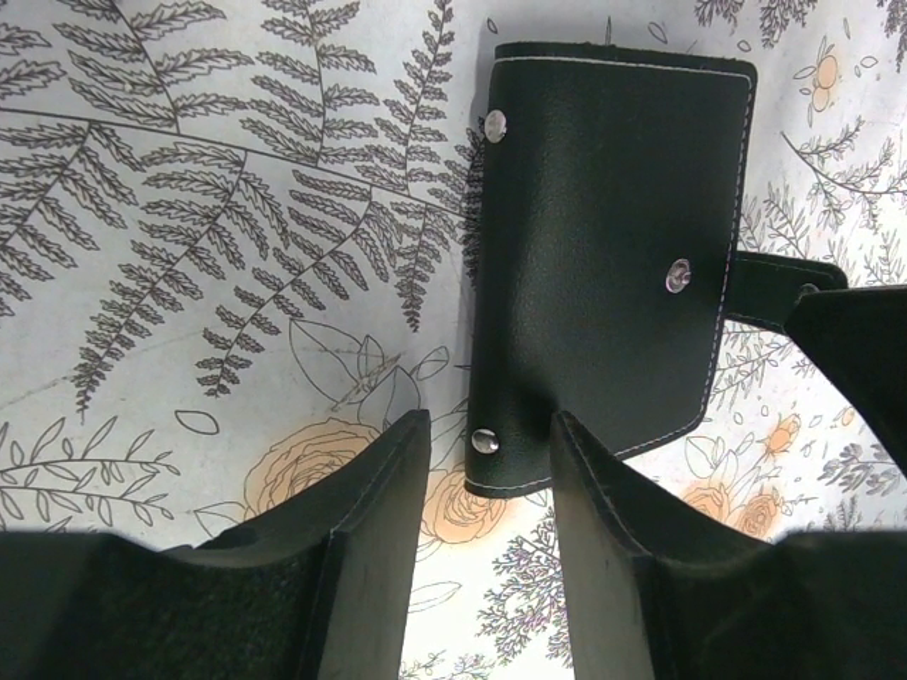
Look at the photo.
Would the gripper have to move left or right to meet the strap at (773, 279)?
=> For alignment with the strap at (773, 279), the direction of travel is right.
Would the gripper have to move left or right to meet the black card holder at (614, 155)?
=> For alignment with the black card holder at (614, 155), the direction of travel is right.
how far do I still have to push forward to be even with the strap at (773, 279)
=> For the fingertips to be even with the strap at (773, 279), the arm must advance 3.8 centimetres.
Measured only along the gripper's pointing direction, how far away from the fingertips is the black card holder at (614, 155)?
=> The black card holder at (614, 155) lies ahead of the gripper tips, along the gripper axis, by 3.9 centimetres.
